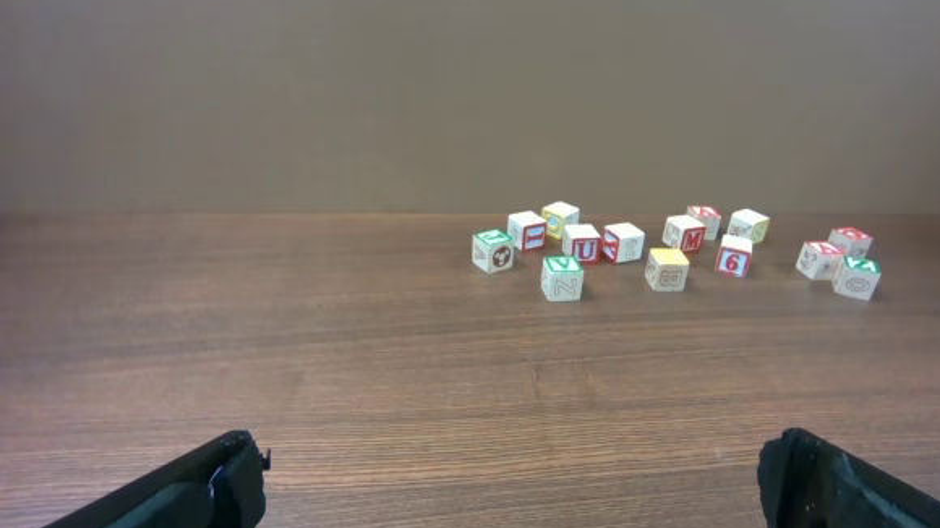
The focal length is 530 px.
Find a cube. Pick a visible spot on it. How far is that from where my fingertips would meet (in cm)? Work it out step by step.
Where the fingertips would meet: pixel (514, 460), depth ≈ 9.5 cm
Cube: pixel (668, 261), depth ≈ 48.6 cm
Ahead = object depth - fingertip depth = 48.6 - 9.5 = 39.1 cm
Right of the fingertips ≈ 13.8 cm
Down from the fingertips ≈ -4.5 cm
Distance = sqrt(ahead^2 + right^2 + down^2) = sqrt(39.1^2 + 13.8^2 + (-4.5)^2) = 41.7 cm
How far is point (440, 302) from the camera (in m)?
0.461
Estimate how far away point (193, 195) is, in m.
0.589
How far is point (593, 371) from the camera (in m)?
0.389
